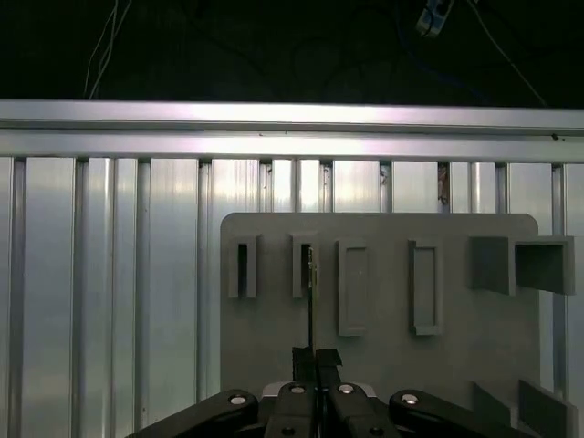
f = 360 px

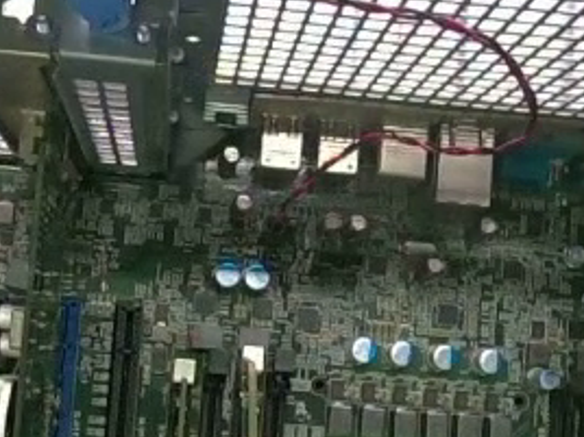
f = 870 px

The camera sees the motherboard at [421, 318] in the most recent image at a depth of eleven inches.
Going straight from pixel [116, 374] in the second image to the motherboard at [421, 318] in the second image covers four inches.
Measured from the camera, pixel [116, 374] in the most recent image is ten inches away.
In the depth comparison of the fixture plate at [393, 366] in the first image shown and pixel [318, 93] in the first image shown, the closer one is the fixture plate at [393, 366] in the first image shown.
